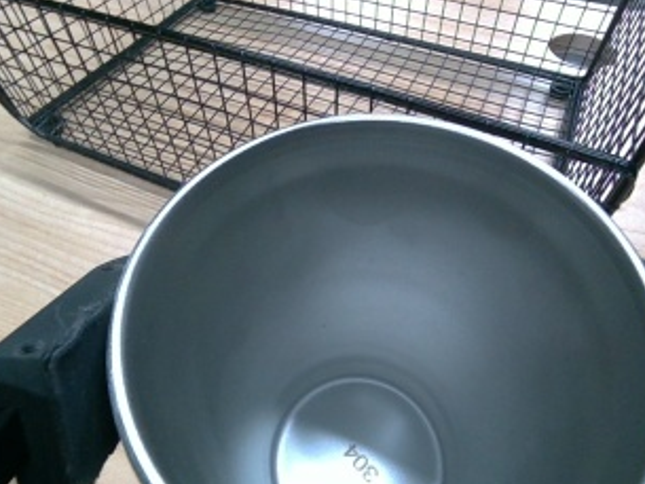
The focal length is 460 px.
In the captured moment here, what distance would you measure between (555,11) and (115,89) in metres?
0.365

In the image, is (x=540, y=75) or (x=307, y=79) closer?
(x=307, y=79)

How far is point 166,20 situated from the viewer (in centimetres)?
38.3

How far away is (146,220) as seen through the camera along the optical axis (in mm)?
257

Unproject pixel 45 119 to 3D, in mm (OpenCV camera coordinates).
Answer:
(-180, -80, 301)

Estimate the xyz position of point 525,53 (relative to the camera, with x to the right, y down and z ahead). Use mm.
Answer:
(155, -144, 345)

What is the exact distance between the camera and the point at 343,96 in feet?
1.052

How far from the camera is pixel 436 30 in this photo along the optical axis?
371 millimetres

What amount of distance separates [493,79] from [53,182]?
0.301 m

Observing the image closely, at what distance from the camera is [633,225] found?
24.5 centimetres

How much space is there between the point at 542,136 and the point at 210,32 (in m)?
0.321

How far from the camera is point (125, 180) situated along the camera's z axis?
27.7cm

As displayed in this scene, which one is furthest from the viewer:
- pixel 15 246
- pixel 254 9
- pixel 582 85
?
pixel 254 9

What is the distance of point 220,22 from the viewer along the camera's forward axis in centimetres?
39.0

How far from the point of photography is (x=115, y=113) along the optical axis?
31.5cm

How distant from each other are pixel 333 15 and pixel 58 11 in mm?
244

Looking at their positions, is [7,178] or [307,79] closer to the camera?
[307,79]
